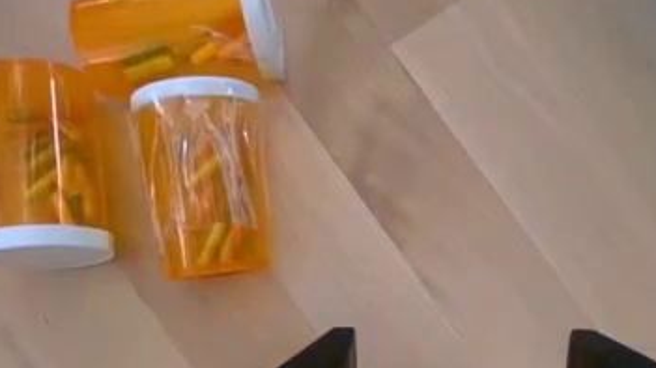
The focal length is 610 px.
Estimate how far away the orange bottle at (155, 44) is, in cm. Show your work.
True size ≈ 6.8 cm
Edge pixels: (85, 63), (272, 13)
Size in the image = √((272 − 85)² + (63 − 13)²) = 194 px
Depth = focal length × true size ÷ size in the image = 610 × 6.8 ÷ 194 = 21.4 cm
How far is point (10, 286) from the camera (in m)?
0.228
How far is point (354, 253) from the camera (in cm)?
24.3
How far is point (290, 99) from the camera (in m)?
0.246
